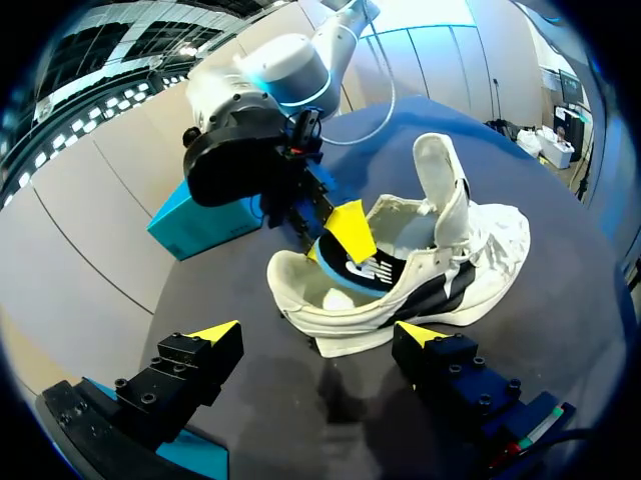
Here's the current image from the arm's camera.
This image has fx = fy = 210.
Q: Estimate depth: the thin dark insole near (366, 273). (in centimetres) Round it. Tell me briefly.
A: 15 centimeters or so.
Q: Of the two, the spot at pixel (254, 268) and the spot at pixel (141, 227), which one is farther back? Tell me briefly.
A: That would be the spot at pixel (141, 227).
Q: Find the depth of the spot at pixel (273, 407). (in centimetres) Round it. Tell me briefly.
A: Estimated at 19 centimeters.
